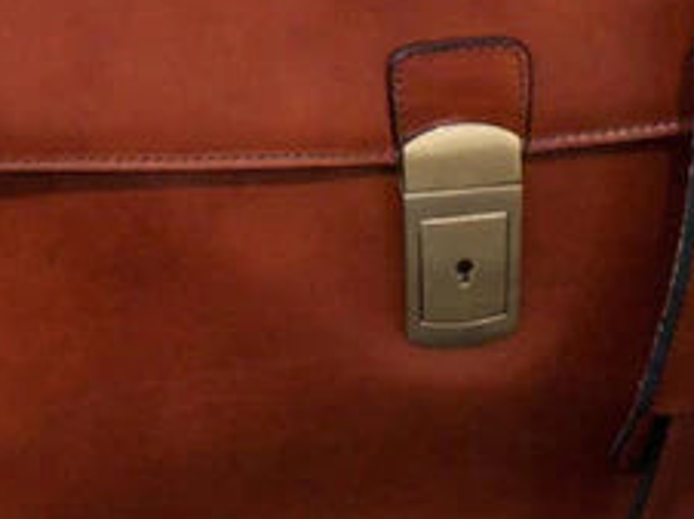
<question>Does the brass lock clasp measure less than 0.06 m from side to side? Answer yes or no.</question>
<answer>Yes</answer>
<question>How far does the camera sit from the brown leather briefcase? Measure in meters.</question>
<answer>1.2 m</answer>
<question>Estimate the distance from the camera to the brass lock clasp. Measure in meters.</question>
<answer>1.2 m</answer>
